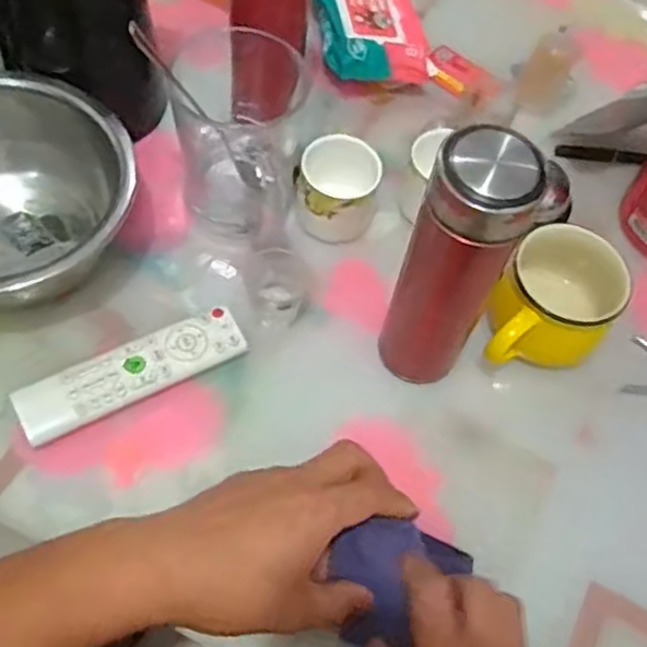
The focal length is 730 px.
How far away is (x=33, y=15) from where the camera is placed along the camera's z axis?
0.565 meters

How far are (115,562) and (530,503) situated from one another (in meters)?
0.307

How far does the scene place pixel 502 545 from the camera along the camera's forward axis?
52.1cm

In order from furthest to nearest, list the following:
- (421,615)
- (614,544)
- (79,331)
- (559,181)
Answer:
(559,181), (79,331), (614,544), (421,615)

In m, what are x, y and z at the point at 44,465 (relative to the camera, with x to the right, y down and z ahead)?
(-0.192, 0.098, 0.527)

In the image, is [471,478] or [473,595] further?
[471,478]

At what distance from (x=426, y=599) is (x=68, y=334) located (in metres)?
0.334

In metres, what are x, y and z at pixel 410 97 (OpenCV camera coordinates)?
(0.089, -0.226, 0.718)

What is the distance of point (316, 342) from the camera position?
0.579 m

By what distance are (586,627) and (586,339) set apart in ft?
0.704

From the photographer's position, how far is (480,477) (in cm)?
55.1

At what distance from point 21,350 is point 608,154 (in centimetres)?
55.7

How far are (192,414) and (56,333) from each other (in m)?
0.127

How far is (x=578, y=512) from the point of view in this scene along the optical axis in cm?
53.5

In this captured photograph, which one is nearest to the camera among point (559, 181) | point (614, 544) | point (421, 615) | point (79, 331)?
point (421, 615)

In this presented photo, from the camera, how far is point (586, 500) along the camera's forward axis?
1.769ft

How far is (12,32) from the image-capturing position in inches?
22.63

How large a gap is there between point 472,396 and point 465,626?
0.681 feet

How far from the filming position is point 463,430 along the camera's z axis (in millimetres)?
566

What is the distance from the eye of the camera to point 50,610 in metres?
0.360

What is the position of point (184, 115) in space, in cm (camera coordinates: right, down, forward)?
(-10.3, -15.7, 55.3)

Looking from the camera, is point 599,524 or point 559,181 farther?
point 559,181
